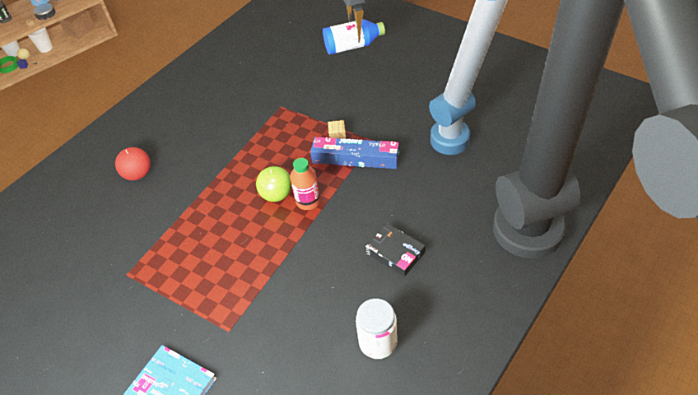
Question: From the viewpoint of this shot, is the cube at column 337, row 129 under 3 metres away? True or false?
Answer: True.

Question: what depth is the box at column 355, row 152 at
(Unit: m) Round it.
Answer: 1.4 metres.

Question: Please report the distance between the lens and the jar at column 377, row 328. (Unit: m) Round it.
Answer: 1.0 metres.

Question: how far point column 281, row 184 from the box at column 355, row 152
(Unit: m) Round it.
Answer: 0.2 metres.

